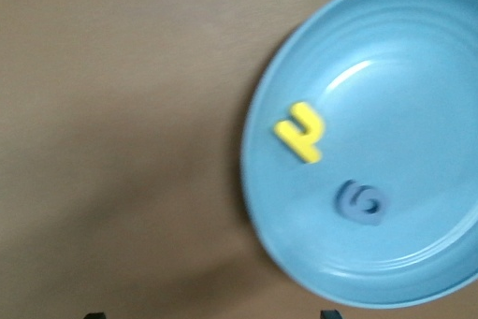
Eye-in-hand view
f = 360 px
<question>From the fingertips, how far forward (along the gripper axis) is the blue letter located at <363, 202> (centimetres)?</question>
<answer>7.0 cm</answer>
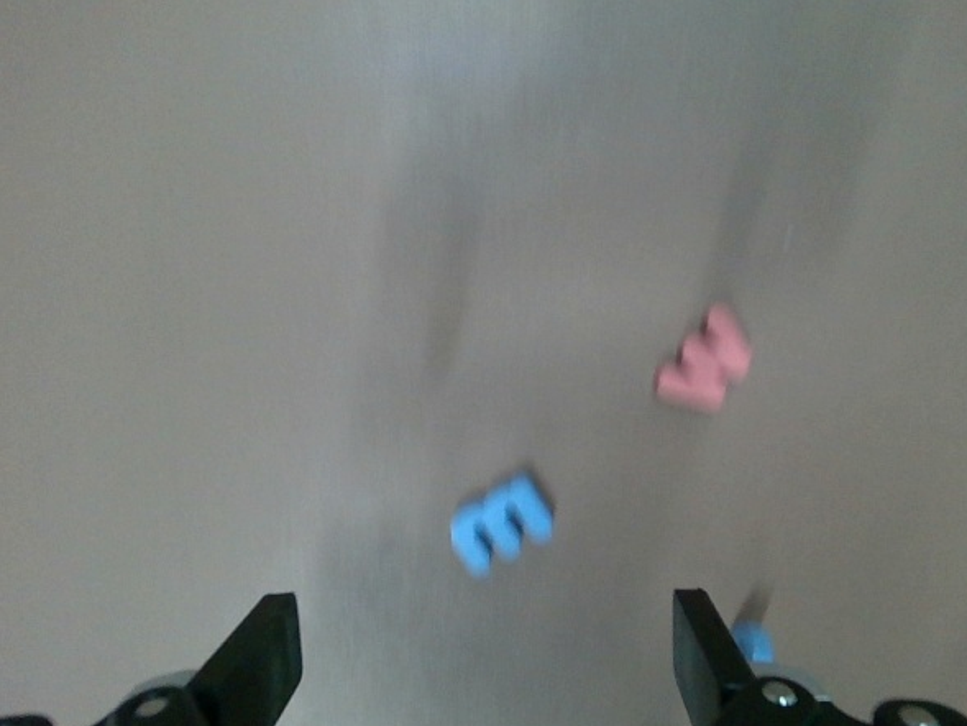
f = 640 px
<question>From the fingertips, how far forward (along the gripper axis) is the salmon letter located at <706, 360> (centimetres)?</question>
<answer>7.2 cm</answer>
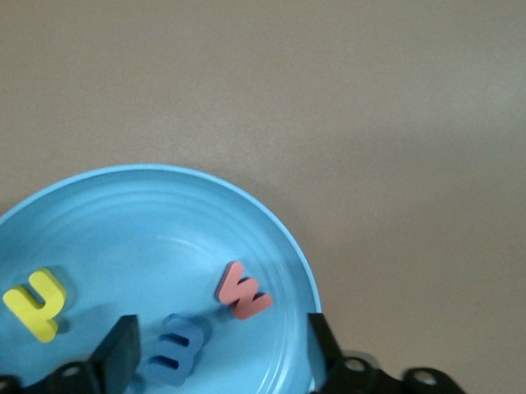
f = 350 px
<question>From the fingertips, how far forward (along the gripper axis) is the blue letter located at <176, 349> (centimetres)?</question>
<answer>2.8 cm</answer>
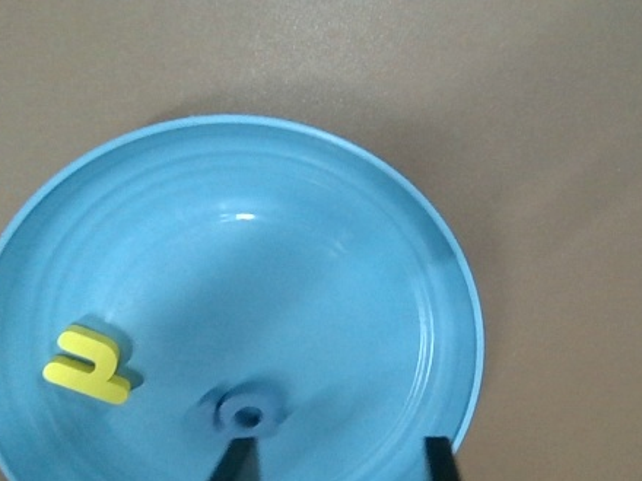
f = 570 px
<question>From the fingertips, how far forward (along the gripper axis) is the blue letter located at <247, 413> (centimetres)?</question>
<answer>8.4 cm</answer>
